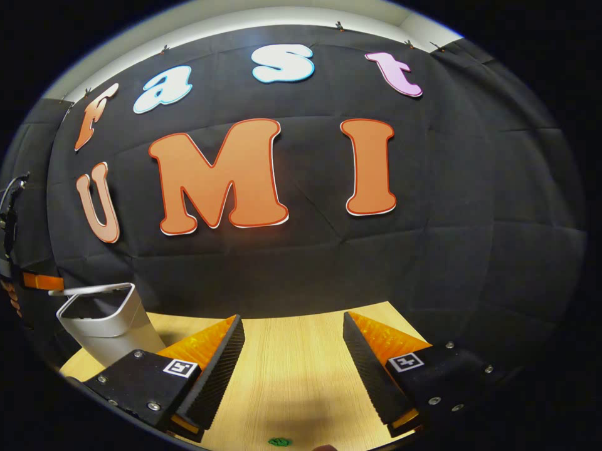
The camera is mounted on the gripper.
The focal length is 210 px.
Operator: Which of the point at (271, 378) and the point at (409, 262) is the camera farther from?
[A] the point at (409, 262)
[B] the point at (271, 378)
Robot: [A] the point at (409, 262)
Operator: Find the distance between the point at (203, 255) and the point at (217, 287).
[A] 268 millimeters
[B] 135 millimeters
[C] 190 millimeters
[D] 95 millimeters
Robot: [B] 135 millimeters
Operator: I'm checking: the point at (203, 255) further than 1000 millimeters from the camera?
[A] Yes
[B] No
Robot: [B] No
